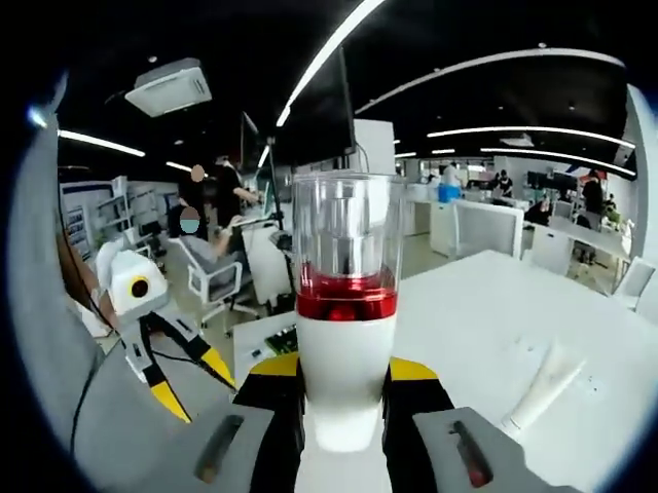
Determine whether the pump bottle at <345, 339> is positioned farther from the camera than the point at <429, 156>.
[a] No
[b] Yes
[a] No
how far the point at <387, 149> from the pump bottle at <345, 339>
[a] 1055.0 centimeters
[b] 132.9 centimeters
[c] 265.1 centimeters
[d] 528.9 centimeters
[d] 528.9 centimeters
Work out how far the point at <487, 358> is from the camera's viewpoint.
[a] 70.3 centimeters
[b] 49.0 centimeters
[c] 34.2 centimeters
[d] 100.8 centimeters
[c] 34.2 centimeters
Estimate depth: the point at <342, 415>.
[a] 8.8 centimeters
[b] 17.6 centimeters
[a] 8.8 centimeters
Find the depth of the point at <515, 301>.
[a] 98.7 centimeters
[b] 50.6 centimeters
[b] 50.6 centimeters
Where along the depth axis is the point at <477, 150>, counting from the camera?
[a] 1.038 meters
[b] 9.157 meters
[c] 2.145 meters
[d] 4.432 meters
[d] 4.432 meters
